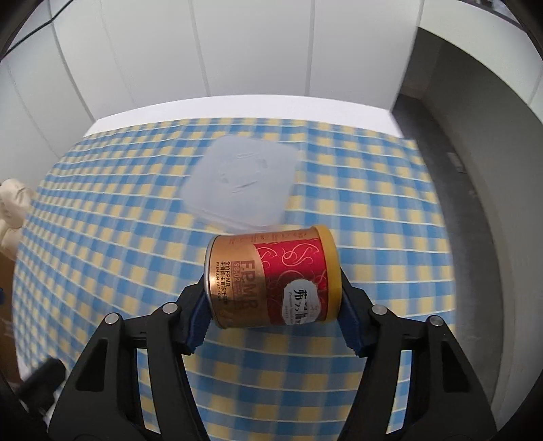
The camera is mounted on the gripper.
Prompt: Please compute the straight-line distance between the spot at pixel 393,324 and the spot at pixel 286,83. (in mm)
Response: About 958 millimetres.

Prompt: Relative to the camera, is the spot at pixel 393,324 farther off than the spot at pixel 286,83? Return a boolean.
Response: False

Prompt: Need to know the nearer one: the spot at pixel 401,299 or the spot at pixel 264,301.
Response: The spot at pixel 264,301.

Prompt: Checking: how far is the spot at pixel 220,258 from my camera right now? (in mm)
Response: About 94 millimetres.

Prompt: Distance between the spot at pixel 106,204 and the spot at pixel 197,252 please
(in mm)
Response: About 135 millimetres.

